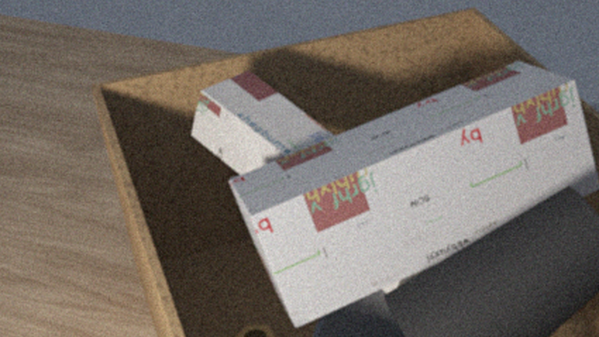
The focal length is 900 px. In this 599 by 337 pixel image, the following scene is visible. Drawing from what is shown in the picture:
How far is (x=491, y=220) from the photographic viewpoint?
49.6cm

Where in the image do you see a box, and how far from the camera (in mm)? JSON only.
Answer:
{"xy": [413, 186], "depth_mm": 480}

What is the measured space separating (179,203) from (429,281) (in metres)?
0.318

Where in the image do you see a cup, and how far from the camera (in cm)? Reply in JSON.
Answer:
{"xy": [506, 293], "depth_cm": 42.5}

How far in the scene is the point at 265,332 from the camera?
650mm

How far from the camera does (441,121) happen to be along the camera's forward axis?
0.496m

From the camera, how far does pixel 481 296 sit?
0.427m

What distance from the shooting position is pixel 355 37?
68.9 cm

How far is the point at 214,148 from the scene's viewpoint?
0.599 metres

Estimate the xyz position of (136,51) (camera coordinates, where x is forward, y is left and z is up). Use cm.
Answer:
(106.1, 18.4, 13.3)

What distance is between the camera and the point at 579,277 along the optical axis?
1.395ft

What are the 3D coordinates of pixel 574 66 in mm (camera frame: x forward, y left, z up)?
(2529, -793, 296)

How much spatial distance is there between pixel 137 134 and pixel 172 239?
10.2 cm

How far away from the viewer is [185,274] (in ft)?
2.395
